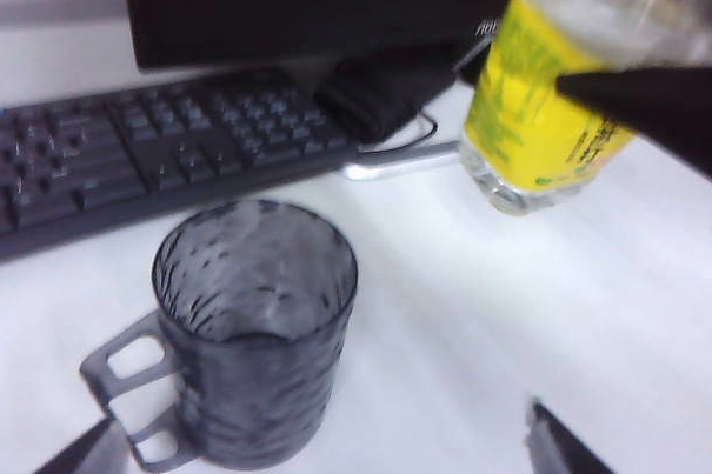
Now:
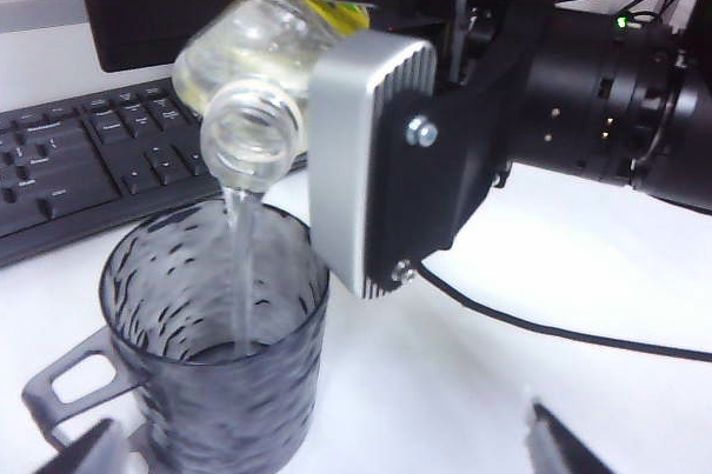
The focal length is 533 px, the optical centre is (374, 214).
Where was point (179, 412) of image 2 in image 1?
[216, 391]
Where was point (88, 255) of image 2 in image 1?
[118, 246]
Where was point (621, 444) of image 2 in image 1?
[613, 444]
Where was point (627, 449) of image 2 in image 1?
[618, 450]
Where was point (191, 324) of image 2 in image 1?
[218, 314]
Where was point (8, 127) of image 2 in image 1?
[40, 119]
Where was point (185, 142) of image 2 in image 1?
[211, 143]
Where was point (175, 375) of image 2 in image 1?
[220, 356]
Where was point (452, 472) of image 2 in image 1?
[456, 463]
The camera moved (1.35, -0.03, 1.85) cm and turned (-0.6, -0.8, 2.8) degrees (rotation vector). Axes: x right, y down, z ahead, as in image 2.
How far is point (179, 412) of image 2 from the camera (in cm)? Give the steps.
Same point in image 1: (216, 391)
Lens distortion: small
Corrected for the turn = (216, 391) rotated by (0.6, 0.8, -2.8) degrees = (233, 391)
Disparity in x = 233 − 179 = 54 px
Pixels from centre = 233 − 374 = -141 px
Depth = (focal length × move right − pixels from centre × move ahead) ÷ disparity = (533 × 1.35 − (-141) × 1.85) ÷ 54 = (719.55 − (-260.85)) ÷ 54 = 980.4 ÷ 54 = 18.2 cm
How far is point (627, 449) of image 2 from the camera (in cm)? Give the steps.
Same point in image 1: (618, 450)
Lens distortion: small
Corrected for the turn = (618, 450) rotated by (0.6, 0.8, -2.8) degrees = (637, 433)
Disparity in y = 433 − 449 = -16 px
Pixels from centre = 433 − 214 = 219 px
Depth = (focal length × move down − pixels from centre × move ahead) ÷ disparity = (533 × (-0.03) − 219 × 1.85) ÷ (-16) = (-15.99 − 405.15) ÷ (-16) = -421.14 ÷ (-16) = 26.3 cm
